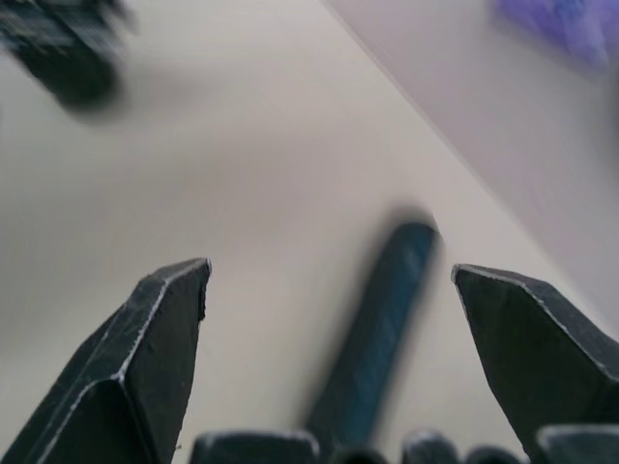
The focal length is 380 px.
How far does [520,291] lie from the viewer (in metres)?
0.076

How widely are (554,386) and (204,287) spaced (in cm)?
8.0

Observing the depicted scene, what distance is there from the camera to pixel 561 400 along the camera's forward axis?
0.065 meters

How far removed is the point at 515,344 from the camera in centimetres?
7.7

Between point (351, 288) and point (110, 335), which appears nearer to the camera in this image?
point (110, 335)

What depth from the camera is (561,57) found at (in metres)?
0.366

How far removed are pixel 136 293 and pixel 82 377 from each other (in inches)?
0.75

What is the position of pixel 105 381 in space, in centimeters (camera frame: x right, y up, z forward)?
(-3.1, -2.3, 5.6)

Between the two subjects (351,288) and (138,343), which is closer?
(138,343)

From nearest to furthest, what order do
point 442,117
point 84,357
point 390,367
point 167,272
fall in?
point 84,357, point 167,272, point 390,367, point 442,117

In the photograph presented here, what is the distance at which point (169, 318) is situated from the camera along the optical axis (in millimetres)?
73

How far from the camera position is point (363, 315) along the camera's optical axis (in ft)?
0.721

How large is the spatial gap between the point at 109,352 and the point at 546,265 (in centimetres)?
27.6

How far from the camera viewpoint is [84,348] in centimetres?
6.2

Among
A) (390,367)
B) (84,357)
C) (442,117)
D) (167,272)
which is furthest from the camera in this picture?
(442,117)

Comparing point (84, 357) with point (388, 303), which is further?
point (388, 303)

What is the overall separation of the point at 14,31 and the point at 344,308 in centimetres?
23.2

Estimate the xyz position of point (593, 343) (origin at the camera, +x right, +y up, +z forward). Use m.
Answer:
(0.045, -0.019, 0.062)

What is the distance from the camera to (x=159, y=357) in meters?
0.068

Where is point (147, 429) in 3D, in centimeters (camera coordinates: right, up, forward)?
(-2.8, -3.3, 6.3)

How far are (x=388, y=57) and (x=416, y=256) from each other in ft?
0.662

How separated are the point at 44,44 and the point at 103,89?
1.68 inches

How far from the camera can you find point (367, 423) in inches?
7.51
